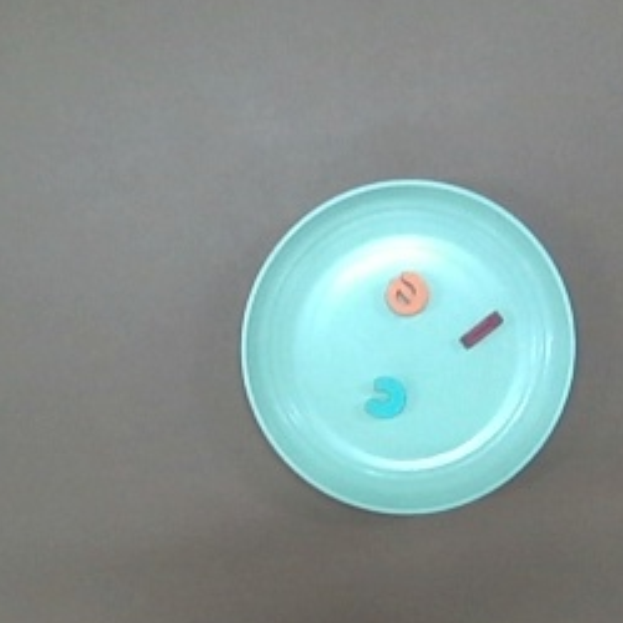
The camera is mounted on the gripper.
Question: Measure the width of the green plate at (330,459) from the image.
A: 7.8 inches
B: 3.8 inches
C: 1.8 inches
Answer: A

Question: For this image, determine the depth of the green plate at (330,459).
A: 23.2 inches
B: 12.1 inches
Answer: A

